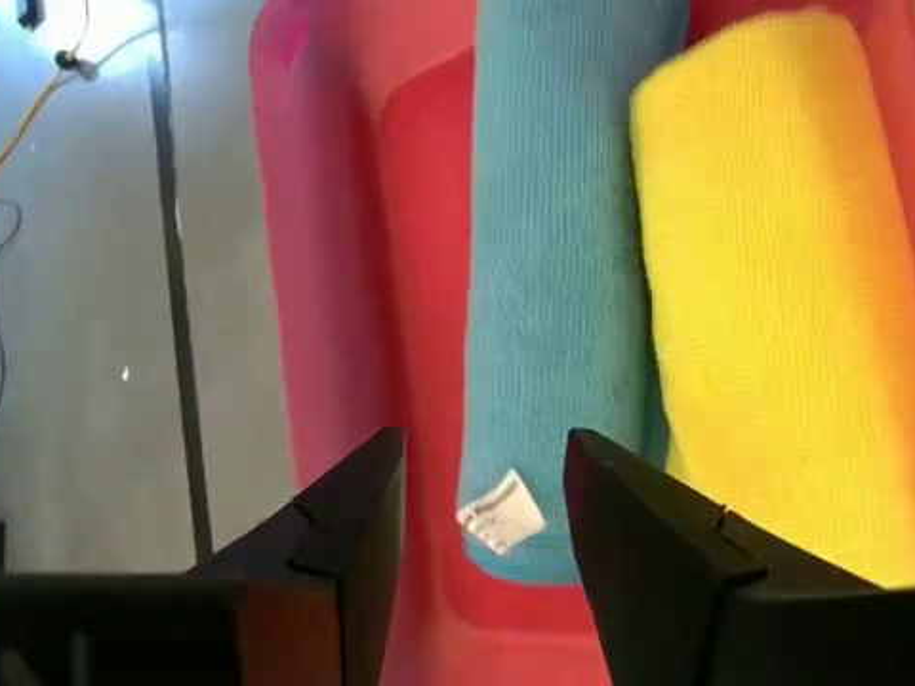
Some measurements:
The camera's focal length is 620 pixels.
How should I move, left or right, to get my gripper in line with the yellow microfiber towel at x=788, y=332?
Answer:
I'd say right.
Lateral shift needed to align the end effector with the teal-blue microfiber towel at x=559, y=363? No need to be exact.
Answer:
Around 3 centimeters right.
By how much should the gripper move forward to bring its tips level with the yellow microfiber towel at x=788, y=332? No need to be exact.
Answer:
Looks like 4 centimeters.
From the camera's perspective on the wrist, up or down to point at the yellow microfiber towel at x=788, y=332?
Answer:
Up, toward the yellow microfiber towel at x=788, y=332.
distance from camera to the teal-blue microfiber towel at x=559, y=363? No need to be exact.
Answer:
Approximately 19 centimeters.
